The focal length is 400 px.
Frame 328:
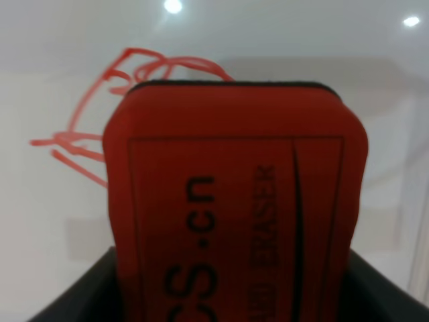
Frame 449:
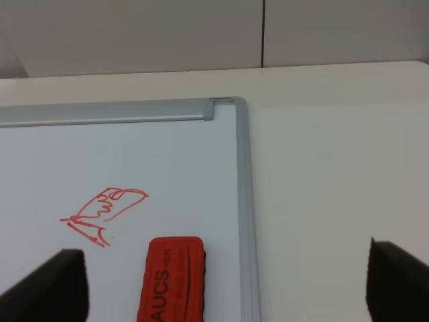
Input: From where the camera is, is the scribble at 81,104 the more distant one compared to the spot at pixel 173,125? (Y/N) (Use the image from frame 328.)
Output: Y
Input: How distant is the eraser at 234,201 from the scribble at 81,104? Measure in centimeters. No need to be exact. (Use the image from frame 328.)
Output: 14 centimetres or so.
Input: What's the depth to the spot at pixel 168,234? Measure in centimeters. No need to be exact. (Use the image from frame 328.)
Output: Roughly 9 centimetres.
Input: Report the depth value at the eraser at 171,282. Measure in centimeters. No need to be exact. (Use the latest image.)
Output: Maybe 38 centimetres.
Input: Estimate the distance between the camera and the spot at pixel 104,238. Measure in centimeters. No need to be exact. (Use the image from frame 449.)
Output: Close to 45 centimetres.
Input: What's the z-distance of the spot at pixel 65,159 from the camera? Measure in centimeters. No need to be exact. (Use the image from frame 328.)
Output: Somewhere near 21 centimetres.
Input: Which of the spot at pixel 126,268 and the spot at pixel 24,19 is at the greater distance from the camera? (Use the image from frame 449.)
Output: Farther: the spot at pixel 24,19
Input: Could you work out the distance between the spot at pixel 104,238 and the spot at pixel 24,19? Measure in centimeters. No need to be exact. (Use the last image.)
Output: About 42 centimetres.
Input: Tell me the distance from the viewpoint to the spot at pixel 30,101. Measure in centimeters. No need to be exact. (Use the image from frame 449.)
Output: I'd say 68 centimetres.
